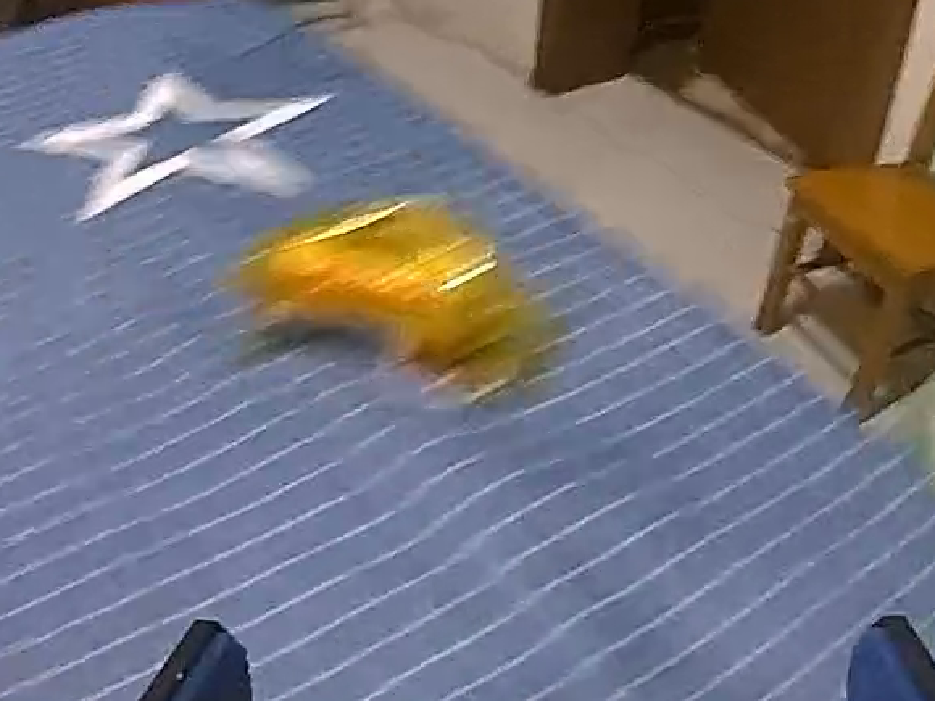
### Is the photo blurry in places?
Yes, parts of the photo are blurred.

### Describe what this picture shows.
A blurry, shiny yellow item lies near a white star shape on a blue surface with white stripes, with a wooden seat on the floor to the right and the tips of a gripper at the bottom.

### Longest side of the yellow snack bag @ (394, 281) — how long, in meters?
0.112m

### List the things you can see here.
Blue striped cloth, white star shape, shiny yellow item, wooden seat, tiled floor, brown furniture or door, gripper tips

